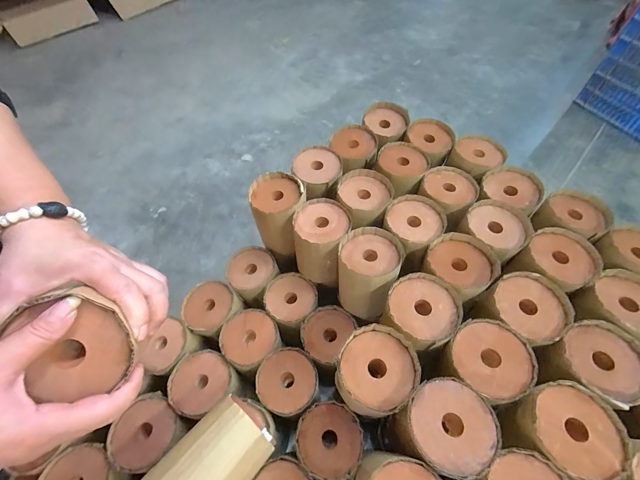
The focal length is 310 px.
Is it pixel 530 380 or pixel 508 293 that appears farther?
pixel 508 293

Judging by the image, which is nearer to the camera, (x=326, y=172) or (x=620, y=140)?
(x=326, y=172)

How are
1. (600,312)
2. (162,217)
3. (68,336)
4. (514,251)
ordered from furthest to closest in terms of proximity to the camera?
(162,217) > (514,251) > (600,312) > (68,336)

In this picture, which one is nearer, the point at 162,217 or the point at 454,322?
the point at 454,322

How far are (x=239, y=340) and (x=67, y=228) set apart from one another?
275 millimetres

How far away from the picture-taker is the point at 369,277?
1.251 ft

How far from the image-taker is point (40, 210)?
23.3 centimetres

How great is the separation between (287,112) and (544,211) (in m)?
1.135

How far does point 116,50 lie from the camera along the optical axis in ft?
5.641

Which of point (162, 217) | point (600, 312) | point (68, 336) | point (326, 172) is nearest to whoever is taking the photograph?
point (68, 336)

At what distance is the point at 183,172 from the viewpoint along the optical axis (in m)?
1.135

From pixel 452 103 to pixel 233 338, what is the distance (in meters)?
1.167

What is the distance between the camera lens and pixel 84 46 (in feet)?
5.494

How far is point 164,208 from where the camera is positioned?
104.2 centimetres

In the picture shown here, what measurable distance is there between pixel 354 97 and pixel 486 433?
1323 millimetres

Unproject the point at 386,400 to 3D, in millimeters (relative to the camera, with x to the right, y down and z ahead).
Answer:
(69, 168, 319)

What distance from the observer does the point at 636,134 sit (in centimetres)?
111.3

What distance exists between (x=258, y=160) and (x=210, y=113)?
54.0cm

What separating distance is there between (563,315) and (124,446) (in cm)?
56.1

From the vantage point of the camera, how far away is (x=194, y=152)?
119.6 centimetres

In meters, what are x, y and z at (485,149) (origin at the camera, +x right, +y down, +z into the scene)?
(0.276, -0.152, 0.508)

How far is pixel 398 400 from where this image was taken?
317mm

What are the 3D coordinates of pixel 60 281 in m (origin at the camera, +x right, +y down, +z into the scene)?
(-0.192, 0.031, 0.226)
